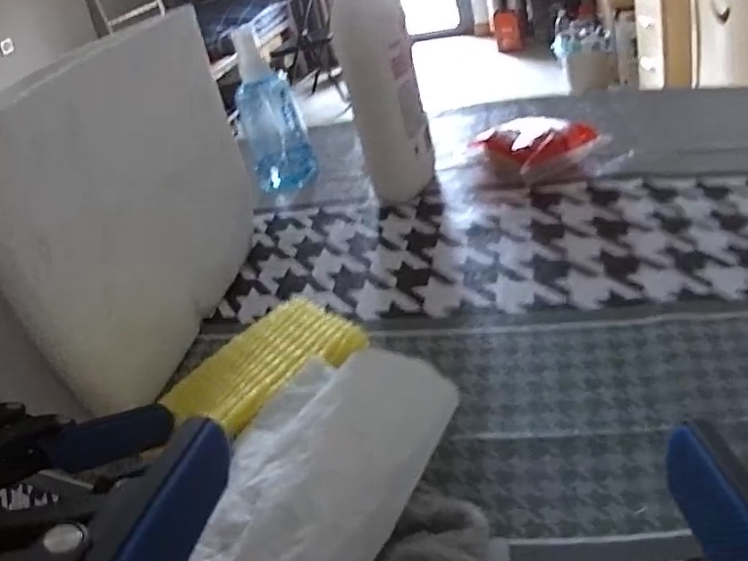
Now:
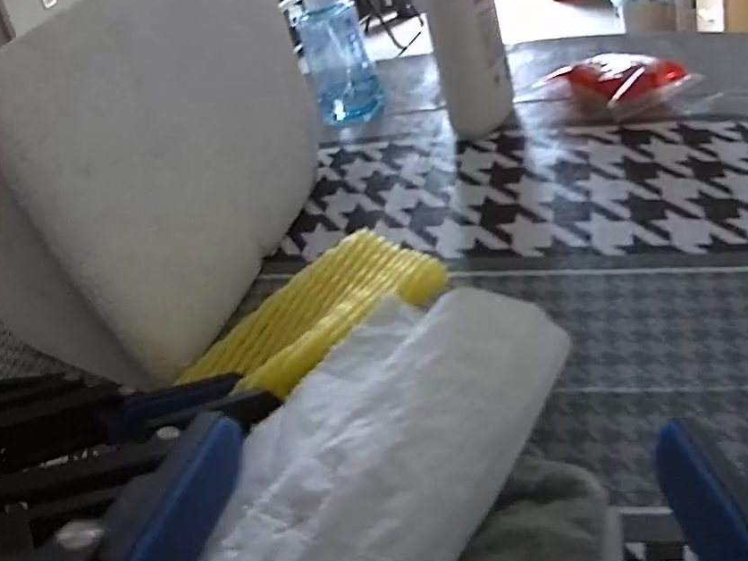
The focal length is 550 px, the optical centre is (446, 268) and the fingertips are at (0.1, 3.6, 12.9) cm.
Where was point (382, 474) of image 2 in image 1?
[293, 508]
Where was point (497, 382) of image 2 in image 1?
[389, 430]
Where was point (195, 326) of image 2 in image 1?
[142, 382]
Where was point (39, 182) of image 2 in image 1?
[4, 251]
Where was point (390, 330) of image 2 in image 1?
[312, 388]
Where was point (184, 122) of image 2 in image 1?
[128, 199]
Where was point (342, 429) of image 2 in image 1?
[260, 471]
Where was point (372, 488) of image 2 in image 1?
[284, 519]
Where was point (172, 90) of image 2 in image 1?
[116, 171]
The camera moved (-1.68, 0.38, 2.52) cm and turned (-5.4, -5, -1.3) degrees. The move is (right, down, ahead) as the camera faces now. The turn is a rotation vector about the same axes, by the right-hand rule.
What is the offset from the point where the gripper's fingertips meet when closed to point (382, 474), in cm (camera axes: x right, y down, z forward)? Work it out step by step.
Same point in image 1: (293, 508)
Lens distortion: too large to triangulate
Estimated depth ≈ 12.2 cm
Right of the camera ≈ -1.5 cm
Down from the camera ≈ 4.8 cm
From the fingertips = (right, down, depth) − fingertips = (-1.5, 4.8, 12.2) − (0.1, 3.6, 12.9) = (-1.6, 1.2, -0.7) cm
Would the fingertips close on that exact spot? yes
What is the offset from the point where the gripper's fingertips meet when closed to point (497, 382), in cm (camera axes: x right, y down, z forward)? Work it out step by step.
Same point in image 1: (389, 430)
Lens distortion: small
Without the rotation = (389, 430) rotated by (5.4, 5, 1.3) degrees = (435, 374)
Disparity in x = 435 − 497 = -62 px
Pixels from centre = 435 − 446 = -11 px
Depth = (focal length × move right − pixels from centre × move ahead) ÷ disparity = (550 × (-1.68) − (-11) × 2.52) ÷ (-62) = (-924 − (-27.72)) ÷ (-62) = -896.28 ÷ (-62) = 14.5 cm
Right of the camera = (x − centre x) × depth ÷ focal length = (497 − 446) × 14.5 ÷ 550 = 1.3 cm
Down from the camera = (y − centre y) × depth ÷ focal length = (382 − 268) × 14.5 ÷ 550 = 3.0 cm
From the fingertips = (right, down, depth) − fingertips = (1.3, 3.0, 14.5) − (0.1, 3.6, 12.9) = (1.2, -0.6, 1.6) cm
Would the fingertips close on that exact spot? no
